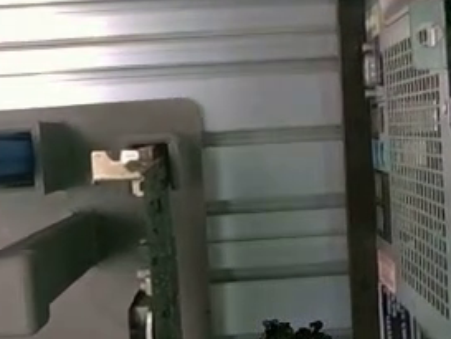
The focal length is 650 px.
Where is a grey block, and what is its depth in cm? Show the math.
Location: (7, 285)
Edges: (15, 244), (46, 320)
Size in the image = sqrt((46 - 15)^2 + (320 - 244)^2) = 82 px
Real size: about 3.1 cm
Depth = focal length * real size / size in the image = 650 * 3.1 / 82 = 24.6 cm
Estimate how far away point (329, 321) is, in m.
0.383
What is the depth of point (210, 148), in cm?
37.8
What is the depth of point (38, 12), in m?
0.373
